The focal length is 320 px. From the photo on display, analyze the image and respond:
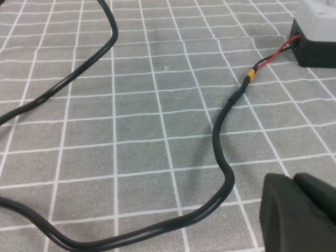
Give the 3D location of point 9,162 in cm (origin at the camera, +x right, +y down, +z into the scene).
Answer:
(-14.4, 3.0, 29.0)

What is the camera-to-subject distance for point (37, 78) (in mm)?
383

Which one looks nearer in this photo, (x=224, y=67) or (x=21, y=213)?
(x=21, y=213)

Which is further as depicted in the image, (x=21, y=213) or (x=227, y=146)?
(x=227, y=146)

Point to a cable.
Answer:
(220, 157)

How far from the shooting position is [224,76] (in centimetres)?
37.1

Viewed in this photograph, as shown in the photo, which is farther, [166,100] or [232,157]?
[166,100]

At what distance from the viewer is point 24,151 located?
0.297m

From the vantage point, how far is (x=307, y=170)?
265 mm

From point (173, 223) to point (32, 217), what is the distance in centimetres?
10.4

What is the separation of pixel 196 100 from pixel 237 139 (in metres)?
0.069

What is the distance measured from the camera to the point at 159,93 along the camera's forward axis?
35.2 cm

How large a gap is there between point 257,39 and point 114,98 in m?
0.216

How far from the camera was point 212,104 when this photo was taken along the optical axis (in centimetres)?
33.3

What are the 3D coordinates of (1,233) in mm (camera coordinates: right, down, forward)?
(-126, 78, 241)

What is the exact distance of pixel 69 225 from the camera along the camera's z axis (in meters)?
0.240

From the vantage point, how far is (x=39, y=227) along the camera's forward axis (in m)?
0.226

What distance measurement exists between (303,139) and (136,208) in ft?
0.535
